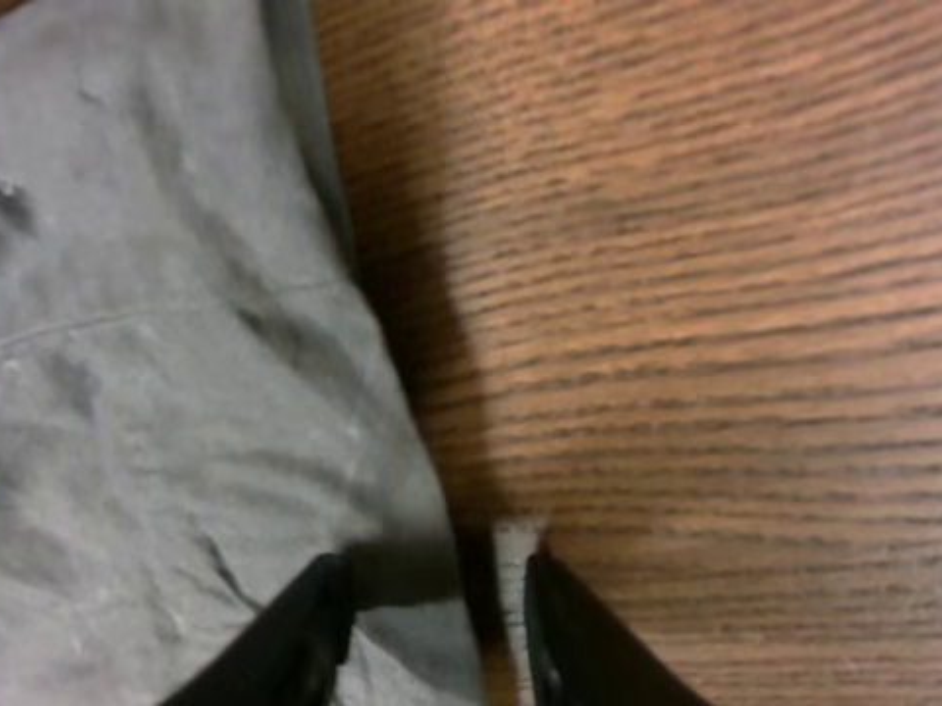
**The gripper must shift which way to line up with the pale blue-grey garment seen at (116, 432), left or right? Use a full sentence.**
To grasp the pale blue-grey garment seen at (116, 432), the jaws have to slide left.

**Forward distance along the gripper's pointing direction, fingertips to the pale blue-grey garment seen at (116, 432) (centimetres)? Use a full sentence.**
Along where the gripper points, the separation between its tips and the pale blue-grey garment seen at (116, 432) is 1.6 cm.

